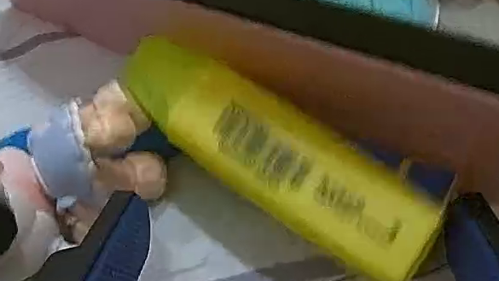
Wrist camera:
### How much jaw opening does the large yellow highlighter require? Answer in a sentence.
The large yellow highlighter measures 0.9 inches across.

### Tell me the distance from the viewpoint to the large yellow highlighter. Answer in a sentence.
The camera is separated from the large yellow highlighter by 4.9 inches.

